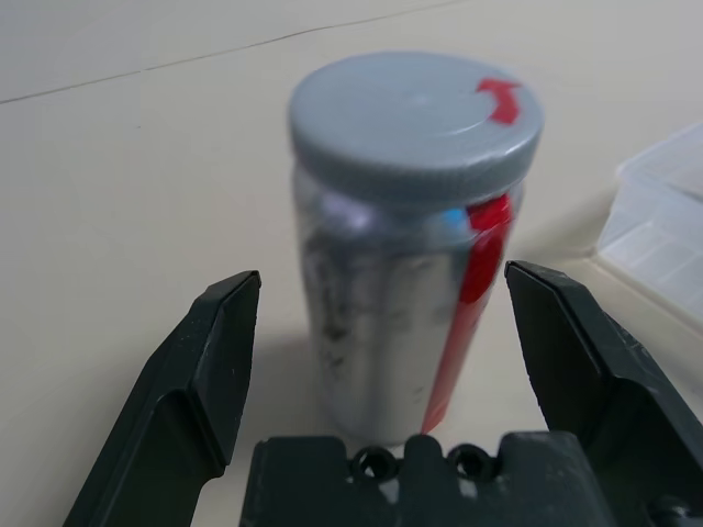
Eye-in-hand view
is the bottle at 412,253 further away than 15 centimeters from cam
Answer:
No
What depth does the camera see the point at 162,467 at? (Unit: cm) Answer in a sentence.
Answer:
Its depth is about 7.4 centimeters.
distance camera the point at 591,253
(Unit: cm) Tell me briefly.
Answer:
Maybe 22.0 centimeters.
Need depth of the point at 526,333 from the camera. (Unit: cm) Answer in a sentence.
Answer:
It's about 11.2 centimeters away.
Which is further off, the point at 298,324 or the point at 553,468? Tell me briefly.
Answer:
Probably the point at 298,324.
How far from the point at 553,468 is the bottle at 412,253? (Unit: cm) Tell me briefly.
Answer:
roughly 4.3 centimeters
How far away from the viewer does the point at 203,368 sit? (Unit: cm) Tell me briefly.
Answer:
8.2 centimeters.
